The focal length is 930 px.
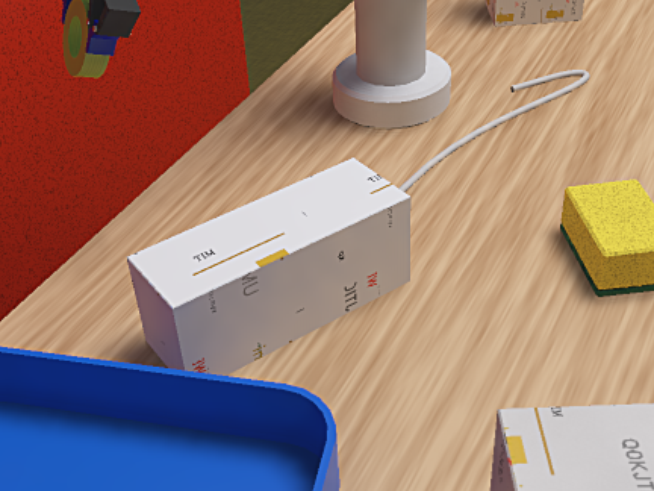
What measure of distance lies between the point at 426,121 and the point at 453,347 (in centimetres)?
31.1

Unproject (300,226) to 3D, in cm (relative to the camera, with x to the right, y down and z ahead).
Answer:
(-1.9, -1.3, 64.9)

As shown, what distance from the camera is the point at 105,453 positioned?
0.593 m

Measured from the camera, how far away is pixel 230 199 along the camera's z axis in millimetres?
822

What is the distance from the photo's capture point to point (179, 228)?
0.791 metres

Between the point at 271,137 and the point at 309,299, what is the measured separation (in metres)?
0.284

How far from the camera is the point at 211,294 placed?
60.1 centimetres

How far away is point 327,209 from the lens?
66.3 centimetres

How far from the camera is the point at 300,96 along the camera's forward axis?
96.4 cm

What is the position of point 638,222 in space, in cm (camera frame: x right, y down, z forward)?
(22.7, -1.7, 69.9)

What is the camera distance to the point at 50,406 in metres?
0.626

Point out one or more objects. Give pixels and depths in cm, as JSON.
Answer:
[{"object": "sponge", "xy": [619, 238], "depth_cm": 68.4}]

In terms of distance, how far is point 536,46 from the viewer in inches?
40.19
